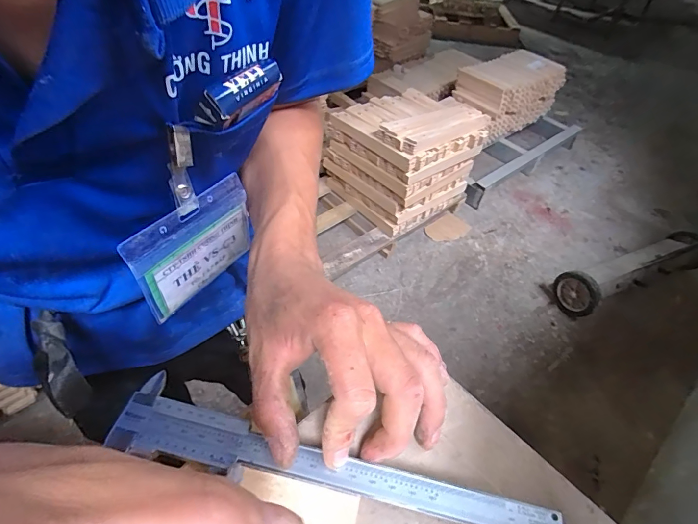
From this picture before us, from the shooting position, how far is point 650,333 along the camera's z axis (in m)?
1.521

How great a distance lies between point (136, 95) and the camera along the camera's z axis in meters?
0.207

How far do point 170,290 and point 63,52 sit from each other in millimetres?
159

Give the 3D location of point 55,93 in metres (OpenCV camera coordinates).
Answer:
(-0.135, -0.077, 0.177)

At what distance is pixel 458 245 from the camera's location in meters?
1.735

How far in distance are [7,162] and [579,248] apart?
204.5cm

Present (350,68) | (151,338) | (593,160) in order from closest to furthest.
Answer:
(350,68)
(151,338)
(593,160)

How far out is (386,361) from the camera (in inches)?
7.82

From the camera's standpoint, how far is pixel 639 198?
2.223 m

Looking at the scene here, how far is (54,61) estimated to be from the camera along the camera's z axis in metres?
0.171

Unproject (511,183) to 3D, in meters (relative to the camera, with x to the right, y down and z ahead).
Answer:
(0.900, -0.434, 2.135)

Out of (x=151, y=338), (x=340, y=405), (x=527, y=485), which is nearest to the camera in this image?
(x=340, y=405)

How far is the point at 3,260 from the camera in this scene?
241 mm

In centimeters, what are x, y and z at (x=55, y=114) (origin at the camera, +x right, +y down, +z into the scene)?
(-13.8, -6.9, 18.2)

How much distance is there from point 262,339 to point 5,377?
0.342 metres

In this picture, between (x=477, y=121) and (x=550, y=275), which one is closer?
(x=477, y=121)

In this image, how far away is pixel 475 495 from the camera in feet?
0.620

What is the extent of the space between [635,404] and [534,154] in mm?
1465

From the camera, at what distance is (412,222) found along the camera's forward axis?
1.615 meters

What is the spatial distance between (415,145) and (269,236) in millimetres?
1172

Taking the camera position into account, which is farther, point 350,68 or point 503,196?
point 503,196

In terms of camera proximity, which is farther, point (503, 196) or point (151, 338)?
point (503, 196)

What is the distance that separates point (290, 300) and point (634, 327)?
1.793 metres
